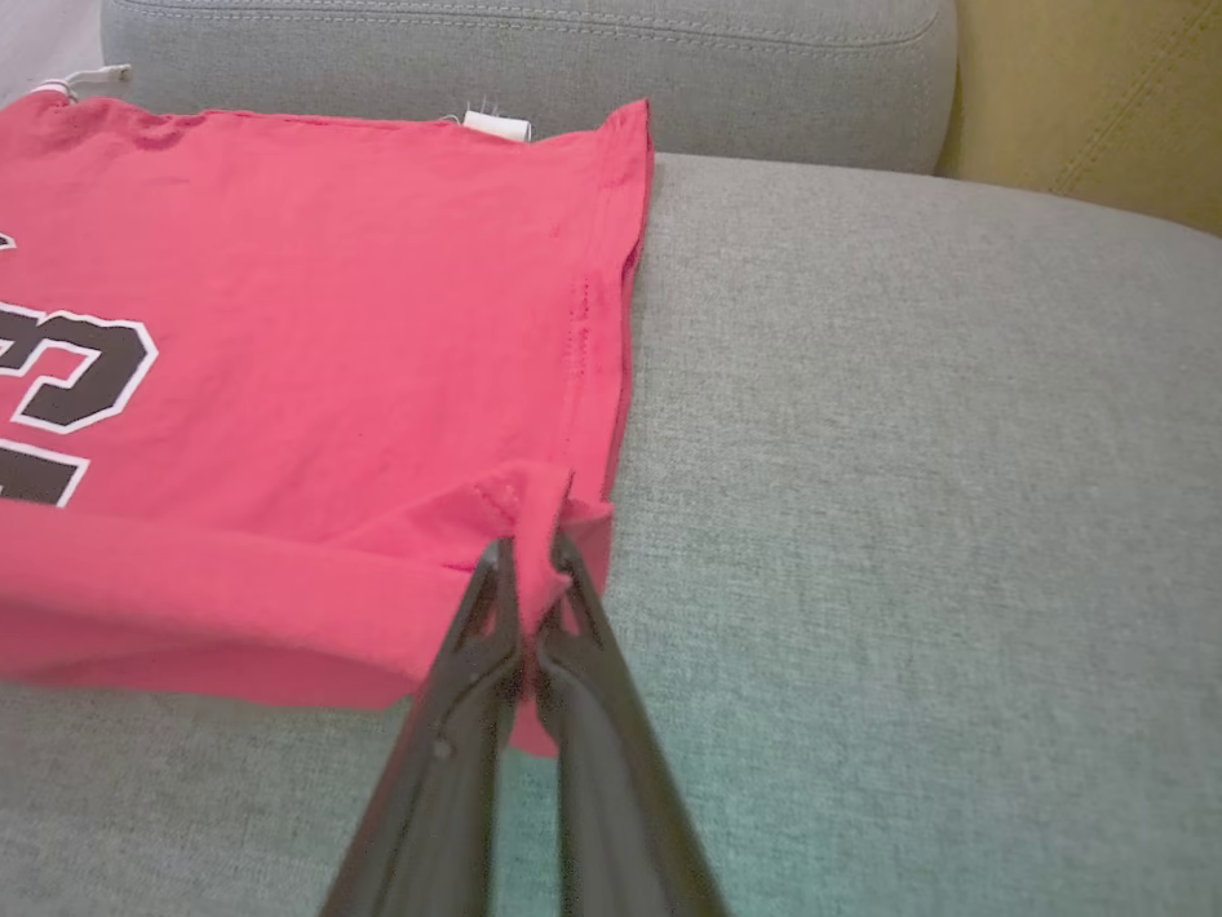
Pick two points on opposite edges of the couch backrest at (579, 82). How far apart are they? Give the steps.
Actual size ≈ 50.1 cm
Edge pixels: (133, 82), (955, 82)
Size in pixels = 955 − 133 = 822 px
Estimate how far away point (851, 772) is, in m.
0.140
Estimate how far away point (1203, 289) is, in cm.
22.0
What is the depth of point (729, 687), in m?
0.147
